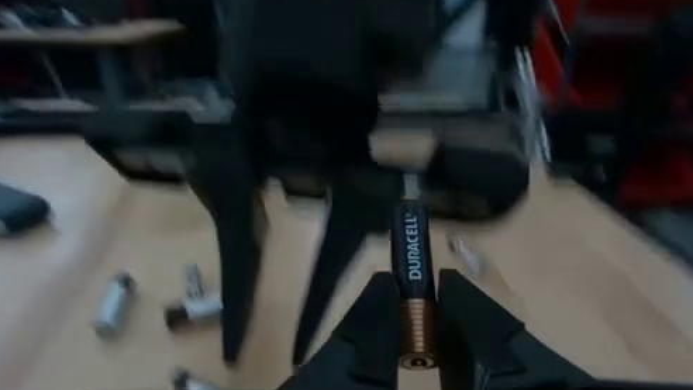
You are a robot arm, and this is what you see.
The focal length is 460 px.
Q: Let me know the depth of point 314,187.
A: 20.5 cm
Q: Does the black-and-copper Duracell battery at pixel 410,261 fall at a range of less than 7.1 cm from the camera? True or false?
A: false
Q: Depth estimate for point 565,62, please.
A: 142.2 cm
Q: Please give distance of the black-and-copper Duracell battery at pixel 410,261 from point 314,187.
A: 11.1 cm
